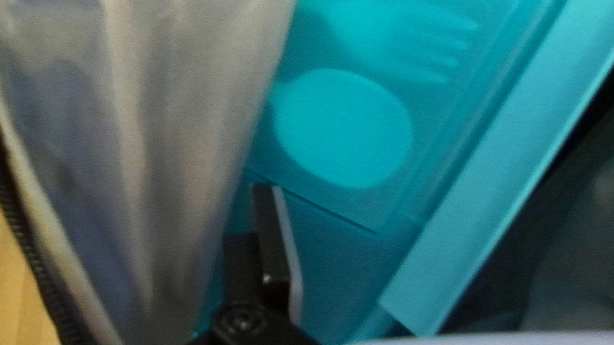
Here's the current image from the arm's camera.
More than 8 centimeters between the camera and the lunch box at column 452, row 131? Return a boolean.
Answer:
true
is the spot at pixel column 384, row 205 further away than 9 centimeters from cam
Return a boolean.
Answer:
true
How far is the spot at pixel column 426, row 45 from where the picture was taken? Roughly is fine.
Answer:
The depth is 20 centimeters.
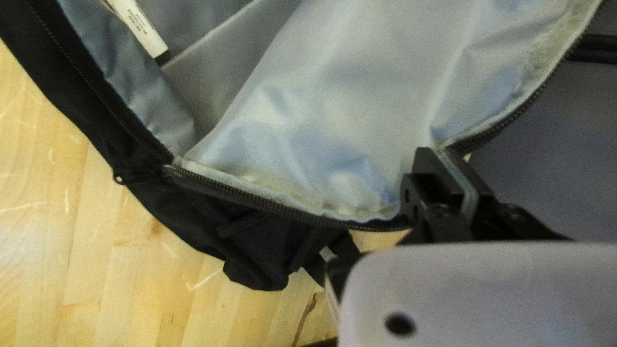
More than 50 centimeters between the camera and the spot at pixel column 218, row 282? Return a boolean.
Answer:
false
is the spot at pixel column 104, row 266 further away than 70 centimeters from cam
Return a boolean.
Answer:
false
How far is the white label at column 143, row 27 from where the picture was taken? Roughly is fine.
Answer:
The depth is 22 centimeters.
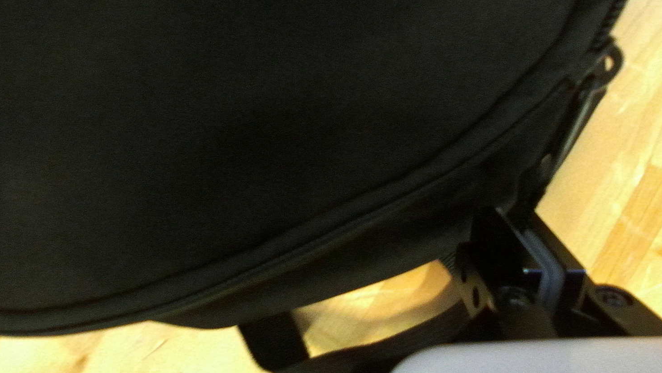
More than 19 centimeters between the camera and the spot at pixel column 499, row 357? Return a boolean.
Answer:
false
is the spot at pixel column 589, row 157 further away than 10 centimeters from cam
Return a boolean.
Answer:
true
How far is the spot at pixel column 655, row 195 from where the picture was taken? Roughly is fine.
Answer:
The depth is 20 centimeters.
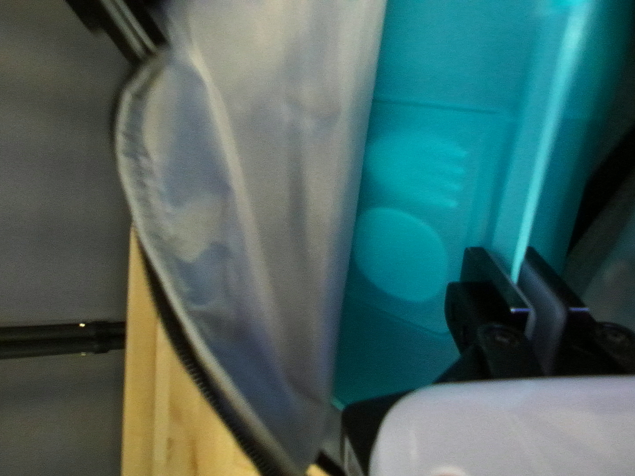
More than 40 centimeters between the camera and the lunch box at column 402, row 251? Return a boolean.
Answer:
false
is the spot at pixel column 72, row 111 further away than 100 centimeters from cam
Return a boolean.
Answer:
false
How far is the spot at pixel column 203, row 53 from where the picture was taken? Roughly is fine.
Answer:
The depth is 18 centimeters.
